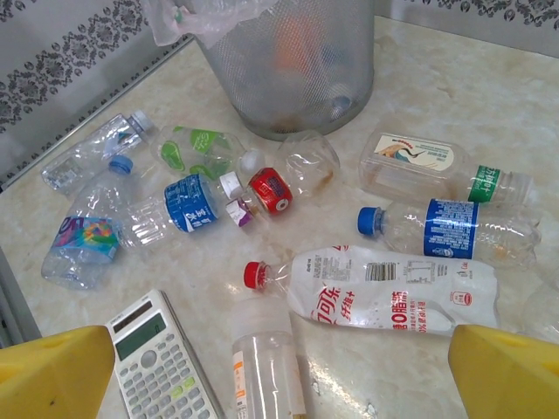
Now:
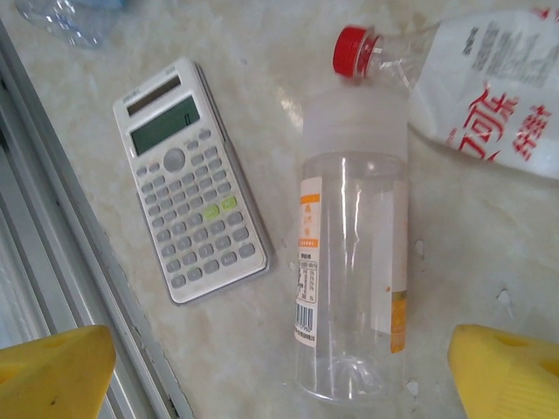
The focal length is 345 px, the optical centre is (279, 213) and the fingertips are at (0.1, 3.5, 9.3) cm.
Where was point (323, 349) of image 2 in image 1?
out of view
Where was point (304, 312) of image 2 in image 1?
out of view
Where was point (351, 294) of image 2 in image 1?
out of view
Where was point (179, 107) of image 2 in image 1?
[151, 321]
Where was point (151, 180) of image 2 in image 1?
[131, 377]
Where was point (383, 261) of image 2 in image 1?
[284, 396]
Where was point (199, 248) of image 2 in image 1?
out of view
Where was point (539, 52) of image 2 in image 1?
[342, 265]
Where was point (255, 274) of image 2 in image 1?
out of view
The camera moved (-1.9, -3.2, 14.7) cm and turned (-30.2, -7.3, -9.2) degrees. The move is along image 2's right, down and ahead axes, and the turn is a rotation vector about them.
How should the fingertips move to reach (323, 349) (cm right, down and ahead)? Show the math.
In image 1: out of view, so can't triangulate
Depth ≈ 16.7 cm
Right of the camera = (x - centre x) · depth / focal length = (323 - 279) · 16.7 / 345 = 2.1 cm
Down from the camera = (y - centre y) · depth / focal length = (349 - 213) · 16.7 / 345 = 6.6 cm
Offset = (right, down, depth) - fingertips = (2.1, 6.6, 16.7) - (0.1, 3.5, 9.3) = (2.0, 3.1, 7.4) cm
Between the fingers? no
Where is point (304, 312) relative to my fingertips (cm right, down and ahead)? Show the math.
In image 1: out of view, so can't triangulate
Depth ≈ 17.2 cm
Right of the camera = (x - centre x) · depth / focal length = (304 - 279) · 17.2 / 345 = 1.2 cm
Down from the camera = (y - centre y) · depth / focal length = (312 - 213) · 17.2 / 345 = 4.9 cm
Offset = (right, down, depth) - fingertips = (1.2, 4.9, 17.2) - (0.1, 3.5, 9.3) = (1.1, 1.4, 7.9) cm
Between the fingers? no
